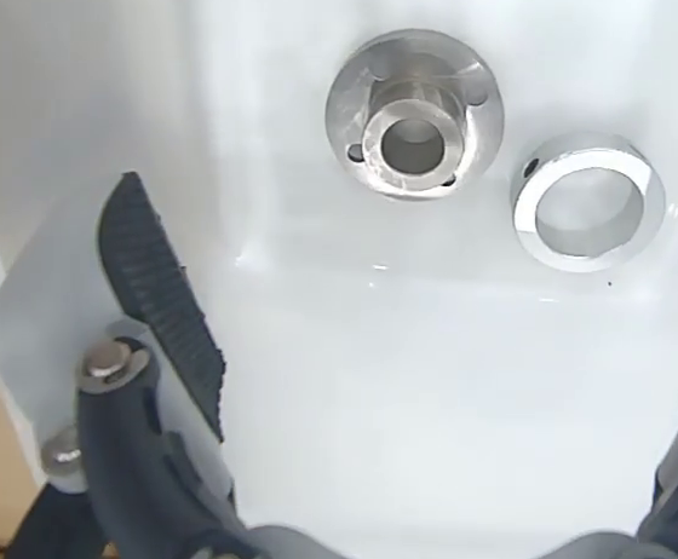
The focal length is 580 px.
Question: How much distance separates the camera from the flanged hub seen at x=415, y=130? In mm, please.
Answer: 164

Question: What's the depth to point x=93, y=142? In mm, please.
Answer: 183

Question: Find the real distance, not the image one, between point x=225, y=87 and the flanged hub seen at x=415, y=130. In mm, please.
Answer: 64

